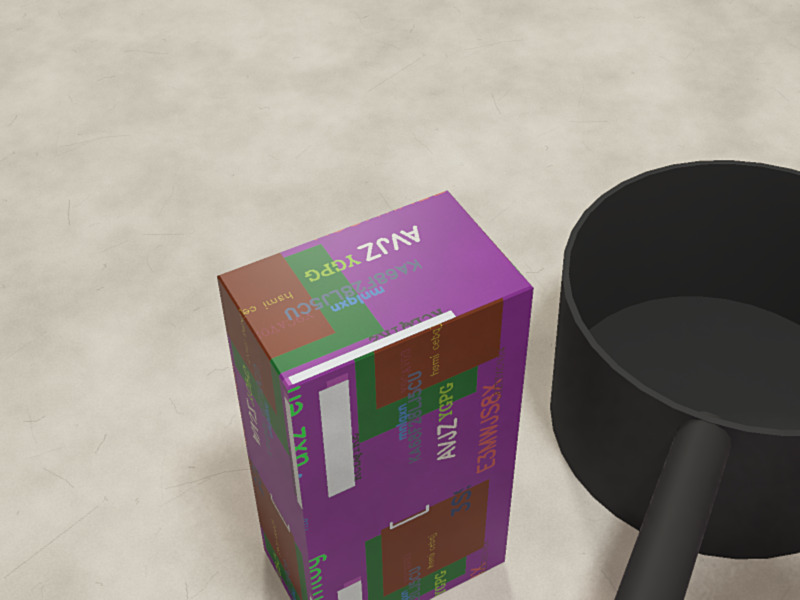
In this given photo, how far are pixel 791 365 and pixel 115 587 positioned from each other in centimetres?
35.2

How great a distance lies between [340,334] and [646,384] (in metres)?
0.26

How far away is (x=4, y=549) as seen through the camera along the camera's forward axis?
1.751 ft

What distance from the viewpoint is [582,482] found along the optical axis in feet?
1.82

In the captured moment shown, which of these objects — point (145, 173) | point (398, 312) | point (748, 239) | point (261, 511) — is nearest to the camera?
point (398, 312)

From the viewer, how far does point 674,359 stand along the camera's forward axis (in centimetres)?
60.4

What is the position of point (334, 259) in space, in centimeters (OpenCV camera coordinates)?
(-2.3, -1.4, 40.8)

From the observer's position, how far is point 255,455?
463 mm

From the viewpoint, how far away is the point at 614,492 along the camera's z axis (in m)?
0.53

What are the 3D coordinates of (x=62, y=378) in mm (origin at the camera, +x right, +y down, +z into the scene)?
(-175, 41, 604)

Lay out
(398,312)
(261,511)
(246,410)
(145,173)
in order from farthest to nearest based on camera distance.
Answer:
(145,173), (261,511), (246,410), (398,312)

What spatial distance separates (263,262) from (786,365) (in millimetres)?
317

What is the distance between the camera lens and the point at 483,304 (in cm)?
39.2

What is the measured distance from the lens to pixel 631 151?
0.73 meters

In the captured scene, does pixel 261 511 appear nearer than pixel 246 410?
No

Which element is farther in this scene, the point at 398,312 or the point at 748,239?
the point at 748,239

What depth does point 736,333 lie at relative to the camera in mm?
616

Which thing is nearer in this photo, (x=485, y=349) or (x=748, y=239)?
(x=485, y=349)

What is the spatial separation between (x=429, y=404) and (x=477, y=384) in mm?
20

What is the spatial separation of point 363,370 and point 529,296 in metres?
0.06

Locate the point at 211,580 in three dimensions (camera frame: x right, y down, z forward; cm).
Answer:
(-8.4, 12.6, 52.2)

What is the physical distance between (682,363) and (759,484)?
0.419ft

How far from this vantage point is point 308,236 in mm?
677
